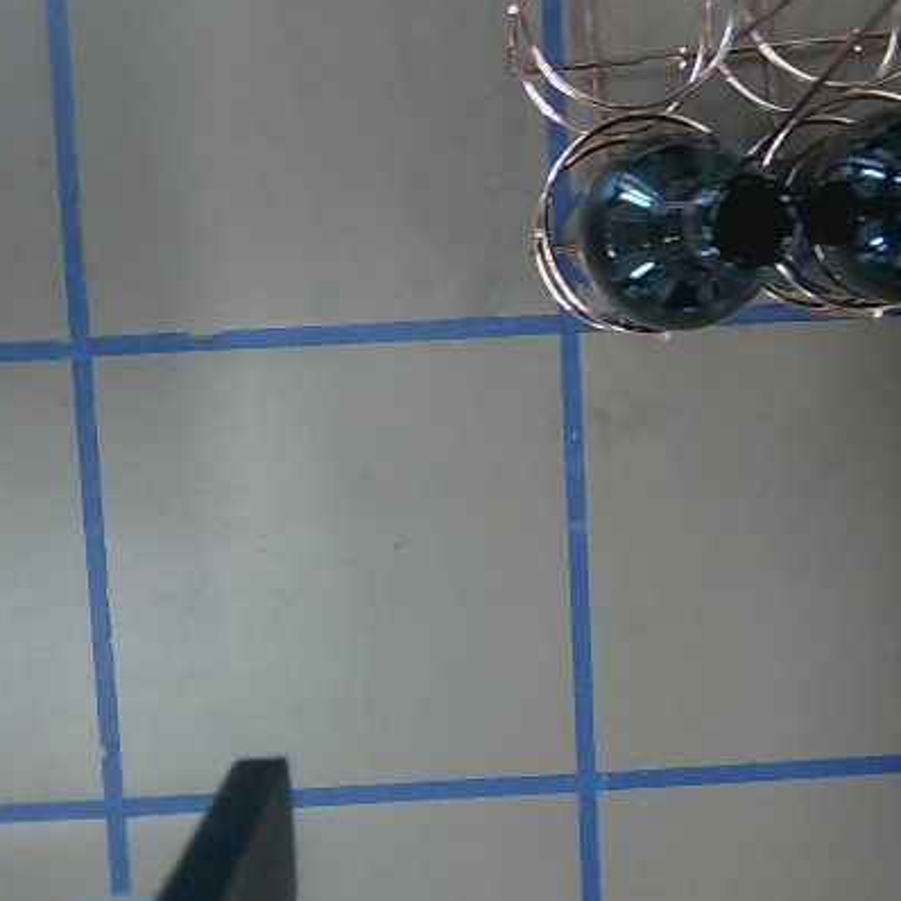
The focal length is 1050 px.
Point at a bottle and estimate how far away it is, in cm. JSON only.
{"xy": [680, 225], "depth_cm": 28.8}
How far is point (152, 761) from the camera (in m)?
0.540
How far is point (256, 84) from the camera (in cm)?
51.5
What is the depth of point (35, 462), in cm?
52.6
